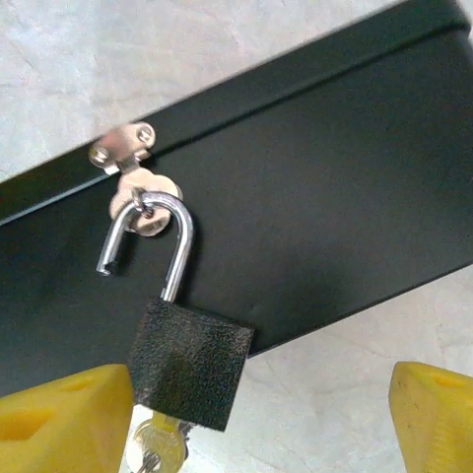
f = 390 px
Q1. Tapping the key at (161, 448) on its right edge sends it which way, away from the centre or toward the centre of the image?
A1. away from the centre

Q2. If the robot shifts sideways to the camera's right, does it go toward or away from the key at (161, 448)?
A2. away from

